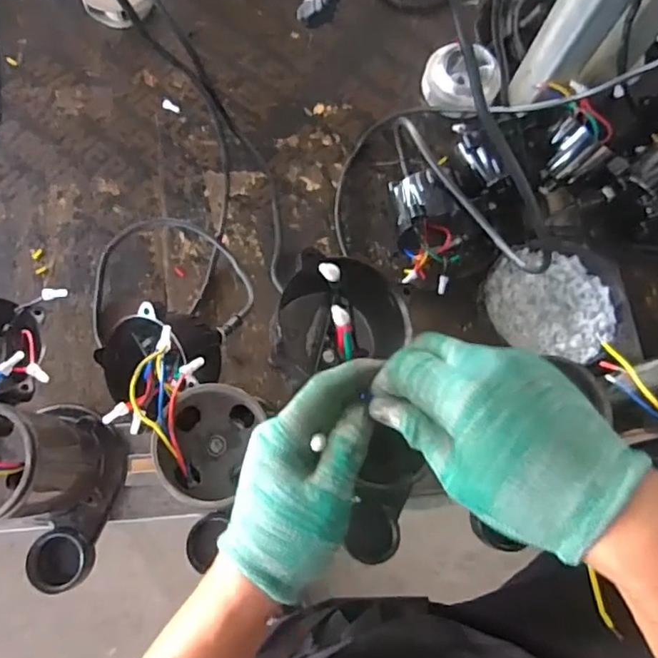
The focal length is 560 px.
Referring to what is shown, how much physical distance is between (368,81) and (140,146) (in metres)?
0.309

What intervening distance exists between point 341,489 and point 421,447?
0.052 metres

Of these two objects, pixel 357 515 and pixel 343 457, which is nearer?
pixel 343 457

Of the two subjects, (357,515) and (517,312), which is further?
(517,312)

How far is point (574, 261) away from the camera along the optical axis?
25.04 inches

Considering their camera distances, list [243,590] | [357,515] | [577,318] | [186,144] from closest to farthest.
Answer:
[243,590] → [357,515] → [577,318] → [186,144]

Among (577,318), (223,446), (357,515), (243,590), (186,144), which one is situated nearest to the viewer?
(243,590)

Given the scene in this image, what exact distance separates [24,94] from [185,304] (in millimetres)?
360

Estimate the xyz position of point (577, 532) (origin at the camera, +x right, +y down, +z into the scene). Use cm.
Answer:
(11.3, 9.3, 26.7)

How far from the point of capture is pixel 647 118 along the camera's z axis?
69.6 centimetres

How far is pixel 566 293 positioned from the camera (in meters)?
0.642

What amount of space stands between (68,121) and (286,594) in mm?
635

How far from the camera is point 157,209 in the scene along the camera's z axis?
66.0cm

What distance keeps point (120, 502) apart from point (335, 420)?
0.336 metres

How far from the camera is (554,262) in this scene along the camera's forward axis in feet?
2.115

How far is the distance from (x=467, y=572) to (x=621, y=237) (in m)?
0.936

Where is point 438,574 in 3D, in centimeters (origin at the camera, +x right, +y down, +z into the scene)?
(25.2, 56.6, 133.6)

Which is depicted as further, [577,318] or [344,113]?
[344,113]

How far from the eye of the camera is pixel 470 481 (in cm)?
29.0

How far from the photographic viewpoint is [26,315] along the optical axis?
1.590 ft

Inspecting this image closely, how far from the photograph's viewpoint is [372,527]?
1.820 ft

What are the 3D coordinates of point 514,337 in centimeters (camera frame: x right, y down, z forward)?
(19.8, 0.9, 61.5)

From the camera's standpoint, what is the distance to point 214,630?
31.5cm
